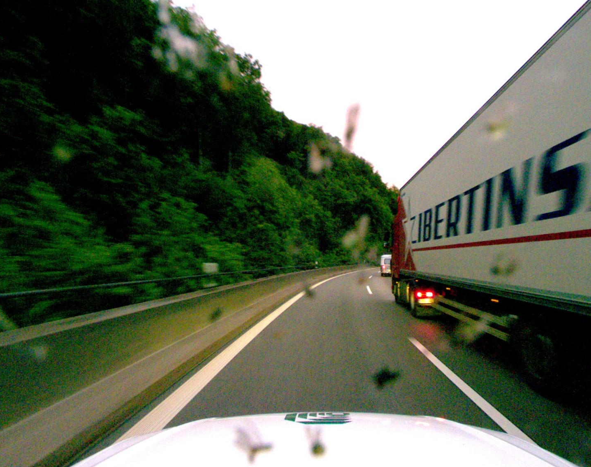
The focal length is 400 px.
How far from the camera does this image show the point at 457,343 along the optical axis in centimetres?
725

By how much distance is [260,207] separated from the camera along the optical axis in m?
60.2

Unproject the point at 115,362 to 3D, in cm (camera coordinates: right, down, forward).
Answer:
(-226, 162, 502)

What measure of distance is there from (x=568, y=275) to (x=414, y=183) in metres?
7.42

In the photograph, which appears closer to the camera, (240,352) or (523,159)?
(523,159)

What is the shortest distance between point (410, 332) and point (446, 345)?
135 centimetres

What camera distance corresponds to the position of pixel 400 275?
13131mm

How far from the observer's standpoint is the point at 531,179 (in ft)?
14.9

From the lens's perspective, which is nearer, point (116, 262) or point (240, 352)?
point (240, 352)

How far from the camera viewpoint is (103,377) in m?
4.69

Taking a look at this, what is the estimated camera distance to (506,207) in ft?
17.0

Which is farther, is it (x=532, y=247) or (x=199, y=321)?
(x=199, y=321)

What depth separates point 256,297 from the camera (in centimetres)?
1377

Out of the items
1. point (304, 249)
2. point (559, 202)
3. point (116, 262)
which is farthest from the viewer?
point (304, 249)

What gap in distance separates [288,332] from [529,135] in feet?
19.3

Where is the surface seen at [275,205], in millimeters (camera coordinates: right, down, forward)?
(-2637, -3612, 55905)

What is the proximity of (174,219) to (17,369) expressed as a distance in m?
38.6

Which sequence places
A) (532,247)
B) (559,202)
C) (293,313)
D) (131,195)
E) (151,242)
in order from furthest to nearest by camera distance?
(131,195) → (151,242) → (293,313) → (532,247) → (559,202)

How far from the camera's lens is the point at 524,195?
473 cm

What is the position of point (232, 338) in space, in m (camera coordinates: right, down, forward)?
(-1.23, 2.06, 7.80)

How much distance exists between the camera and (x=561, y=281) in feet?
12.9

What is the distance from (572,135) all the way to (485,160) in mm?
2197

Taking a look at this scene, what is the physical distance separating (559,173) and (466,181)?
2823 millimetres
